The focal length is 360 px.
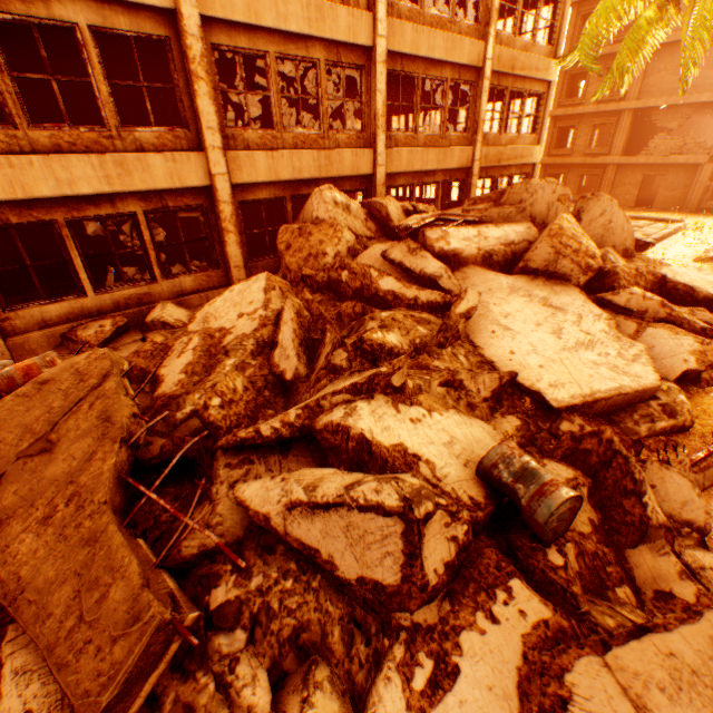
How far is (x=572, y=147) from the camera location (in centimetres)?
2627

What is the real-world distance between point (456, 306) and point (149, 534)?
5143 millimetres

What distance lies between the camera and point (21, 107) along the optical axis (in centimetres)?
608

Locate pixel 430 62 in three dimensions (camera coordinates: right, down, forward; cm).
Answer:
(227, -899, 1092)

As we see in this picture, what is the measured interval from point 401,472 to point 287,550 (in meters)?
1.31

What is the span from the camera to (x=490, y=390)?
5418mm

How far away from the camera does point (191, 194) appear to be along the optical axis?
8102 mm

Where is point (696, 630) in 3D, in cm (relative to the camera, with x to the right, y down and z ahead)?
(215, 173, 226)

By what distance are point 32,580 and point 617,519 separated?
5484 mm

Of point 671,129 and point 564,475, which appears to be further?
point 671,129

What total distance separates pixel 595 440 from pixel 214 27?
33.2 feet

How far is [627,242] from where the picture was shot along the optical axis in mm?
10250

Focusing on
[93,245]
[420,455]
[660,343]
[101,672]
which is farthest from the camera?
[93,245]

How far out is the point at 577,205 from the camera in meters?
10.3

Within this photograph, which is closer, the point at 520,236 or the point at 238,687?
the point at 238,687

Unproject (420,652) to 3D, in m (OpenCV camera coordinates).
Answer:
(0.50, 2.31, 2.78)

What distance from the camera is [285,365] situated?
527 cm

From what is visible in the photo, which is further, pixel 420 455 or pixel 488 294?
pixel 488 294

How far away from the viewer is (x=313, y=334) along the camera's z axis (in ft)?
19.7

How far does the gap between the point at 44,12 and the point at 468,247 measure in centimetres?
857

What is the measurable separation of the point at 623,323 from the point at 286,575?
7.40m

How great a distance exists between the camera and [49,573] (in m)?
2.71

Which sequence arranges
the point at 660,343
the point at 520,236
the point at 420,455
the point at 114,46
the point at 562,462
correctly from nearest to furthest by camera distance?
the point at 420,455 < the point at 562,462 < the point at 660,343 < the point at 520,236 < the point at 114,46
